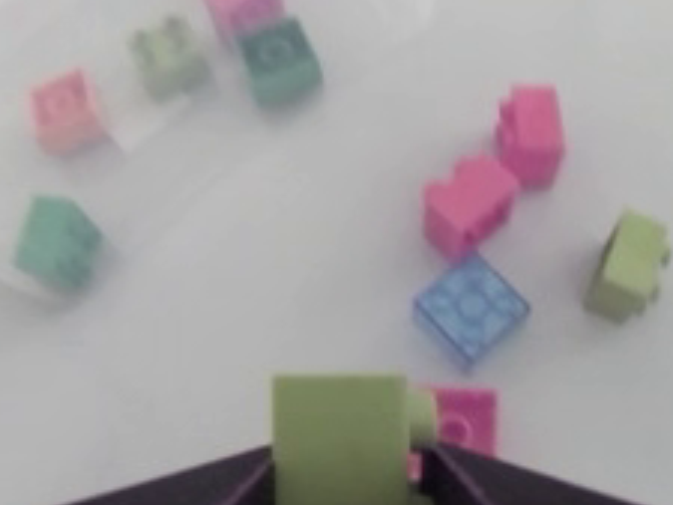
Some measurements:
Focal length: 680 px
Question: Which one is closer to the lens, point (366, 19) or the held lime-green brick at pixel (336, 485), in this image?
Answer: the held lime-green brick at pixel (336, 485)

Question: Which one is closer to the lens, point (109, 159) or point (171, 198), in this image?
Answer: point (109, 159)

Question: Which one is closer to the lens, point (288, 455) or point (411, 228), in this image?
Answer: point (288, 455)

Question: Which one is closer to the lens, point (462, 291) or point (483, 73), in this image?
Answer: point (462, 291)

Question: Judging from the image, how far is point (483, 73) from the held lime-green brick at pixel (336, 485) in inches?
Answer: approximately 9.9 inches

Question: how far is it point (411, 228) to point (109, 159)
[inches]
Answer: approximately 4.8 inches

